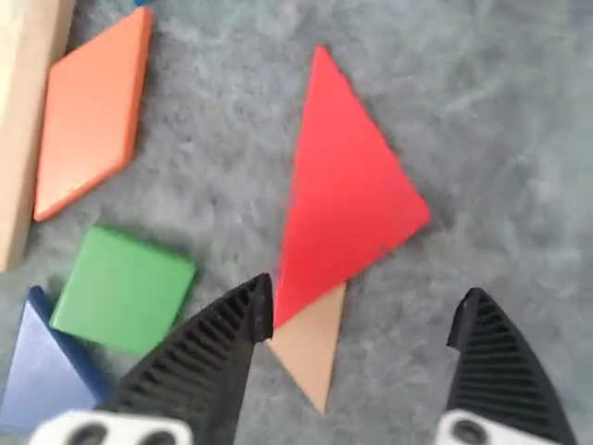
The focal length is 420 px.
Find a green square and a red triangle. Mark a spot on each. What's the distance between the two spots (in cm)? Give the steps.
Green square: pixel (126, 287), depth ~ 13.6 cm
Red triangle: pixel (357, 208), depth ~ 14.4 cm
Offset across the image ~ 8.0 cm
Depth offset = 14.4 - 13.6 = 0.8 cm
Total distance = sqrt(offset across the image**2 + depth offset**2) = sqrt(8.0**2 + 0.8**2) = 8.0 cm
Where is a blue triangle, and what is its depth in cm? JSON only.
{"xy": [54, 379], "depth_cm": 13.8}
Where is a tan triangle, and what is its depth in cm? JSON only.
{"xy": [303, 343], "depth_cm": 14.7}
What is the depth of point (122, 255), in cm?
13.5
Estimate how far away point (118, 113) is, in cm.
13.2
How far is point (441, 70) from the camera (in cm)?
14.6
